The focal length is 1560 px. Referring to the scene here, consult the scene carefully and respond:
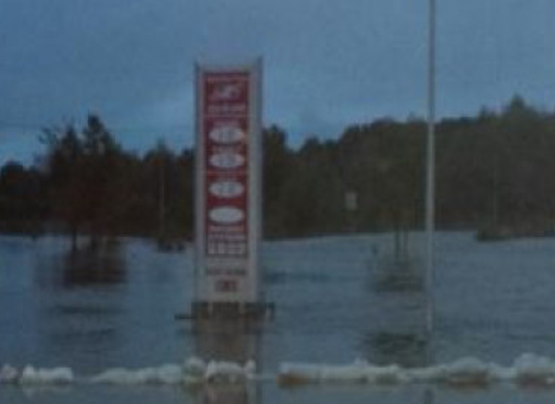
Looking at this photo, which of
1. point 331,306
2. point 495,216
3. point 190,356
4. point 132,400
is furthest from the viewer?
point 495,216

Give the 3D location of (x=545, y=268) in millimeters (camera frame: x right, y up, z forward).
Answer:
(5719, -1428, 34039)

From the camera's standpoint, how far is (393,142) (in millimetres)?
39021

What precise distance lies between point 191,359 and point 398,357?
12.2 ft

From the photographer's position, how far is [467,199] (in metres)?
36.9

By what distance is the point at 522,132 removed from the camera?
3862 cm

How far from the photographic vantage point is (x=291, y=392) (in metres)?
16.9

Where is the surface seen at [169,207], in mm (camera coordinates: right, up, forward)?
(-2723, -129, 39292)

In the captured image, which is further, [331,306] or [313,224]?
[313,224]

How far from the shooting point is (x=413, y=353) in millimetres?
22523

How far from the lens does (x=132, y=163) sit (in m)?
40.1

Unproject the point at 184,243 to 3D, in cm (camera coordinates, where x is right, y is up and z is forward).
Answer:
(-232, -104, 3895)

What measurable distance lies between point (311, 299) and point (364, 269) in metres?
4.70

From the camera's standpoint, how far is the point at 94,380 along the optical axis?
17827 mm

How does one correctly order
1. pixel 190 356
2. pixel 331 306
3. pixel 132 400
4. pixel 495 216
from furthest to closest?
pixel 495 216 → pixel 331 306 → pixel 190 356 → pixel 132 400

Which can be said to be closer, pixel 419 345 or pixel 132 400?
pixel 132 400

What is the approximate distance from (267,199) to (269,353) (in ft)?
54.9

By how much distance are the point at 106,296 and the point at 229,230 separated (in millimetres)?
11275

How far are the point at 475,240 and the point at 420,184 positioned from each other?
3003mm

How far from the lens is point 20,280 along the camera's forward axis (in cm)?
3755

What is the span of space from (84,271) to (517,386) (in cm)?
2356

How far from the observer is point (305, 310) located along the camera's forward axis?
29.5 m

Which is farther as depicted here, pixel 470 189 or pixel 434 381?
pixel 470 189
